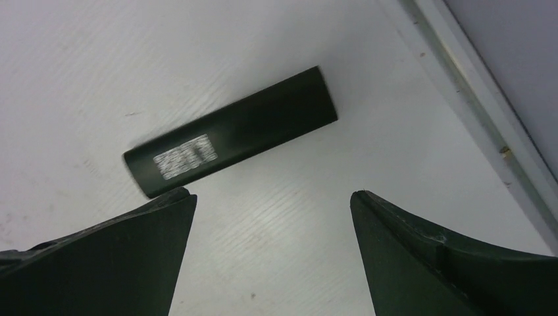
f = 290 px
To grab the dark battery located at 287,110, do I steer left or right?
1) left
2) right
2
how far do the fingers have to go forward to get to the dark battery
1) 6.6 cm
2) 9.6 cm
1
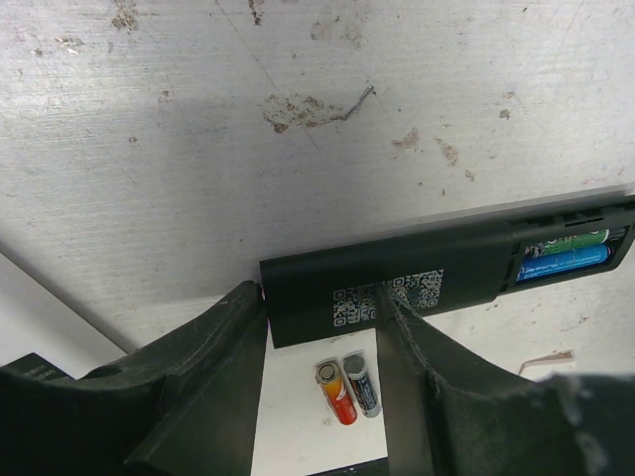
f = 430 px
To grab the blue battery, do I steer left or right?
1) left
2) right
2
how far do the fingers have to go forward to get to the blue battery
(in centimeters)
1.9 cm
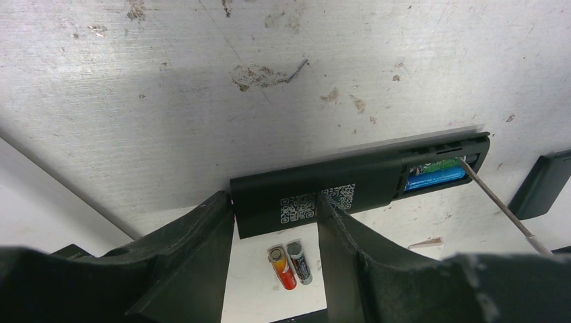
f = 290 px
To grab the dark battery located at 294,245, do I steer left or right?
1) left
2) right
2
